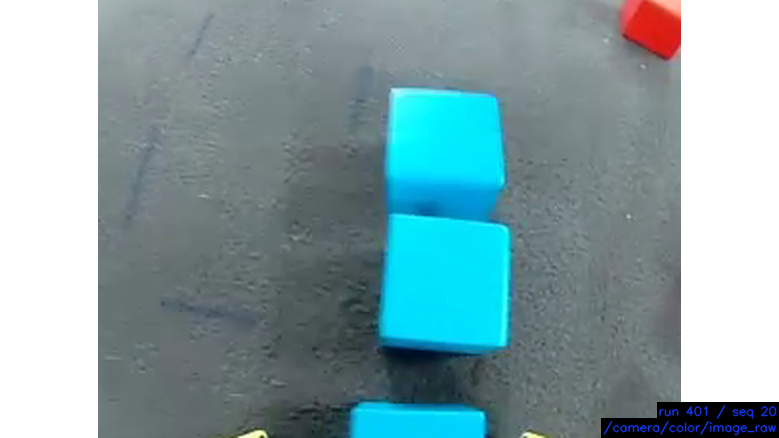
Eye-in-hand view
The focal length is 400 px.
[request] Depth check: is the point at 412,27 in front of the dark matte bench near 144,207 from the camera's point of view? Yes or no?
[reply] No
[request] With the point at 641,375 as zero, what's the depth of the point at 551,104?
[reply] 4.0 cm
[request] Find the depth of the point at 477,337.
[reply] 8.8 cm
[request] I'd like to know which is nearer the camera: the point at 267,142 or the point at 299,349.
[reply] The point at 299,349
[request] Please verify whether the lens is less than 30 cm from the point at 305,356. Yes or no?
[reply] Yes
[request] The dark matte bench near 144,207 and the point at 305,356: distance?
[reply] 8.5 cm
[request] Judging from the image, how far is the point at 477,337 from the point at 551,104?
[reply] 10.7 cm
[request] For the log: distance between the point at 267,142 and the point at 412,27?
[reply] 8.2 cm
